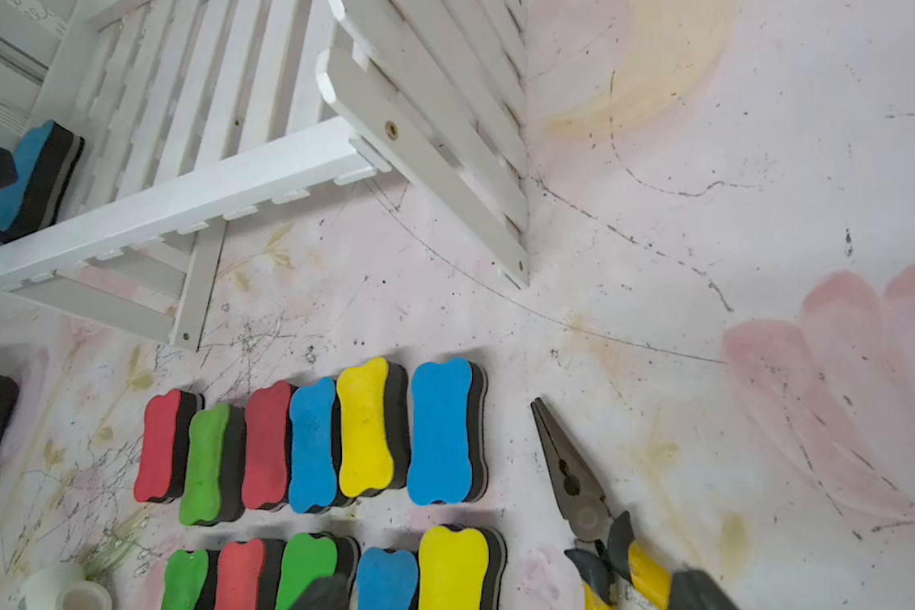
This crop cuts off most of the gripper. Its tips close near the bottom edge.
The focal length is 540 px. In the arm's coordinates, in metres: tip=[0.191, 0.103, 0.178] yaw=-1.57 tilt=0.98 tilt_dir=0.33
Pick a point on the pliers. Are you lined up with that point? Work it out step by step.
Pliers: at (609, 553)
Where the gripper would land if lowered vertically: (673, 585)
Gap right in the picture ≈ -0.024 m
Gap up in the picture ≈ 0.011 m
Picture right, in the arm's axes = (cos(yaw), sin(yaw)) = (cos(-1.57), sin(-1.57)) = (0.001, -1.000)
Picture up, in the arm's axes = (-sin(yaw), cos(yaw)) = (1.000, 0.001)
Move = gap right * picture right + gap up * picture up = -0.024 * (0.001, -1.000) + 0.011 * (1.000, 0.001) = (0.011, 0.024) m
Goal = tip + move = (0.191, 0.103) + (0.011, 0.024) = (0.202, 0.127) m
Distance to move = sqrt(0.011^2 + 0.024^2) = 0.026 m
Lined up (within 0.02 m)? 0.026 >= 0.02, so no
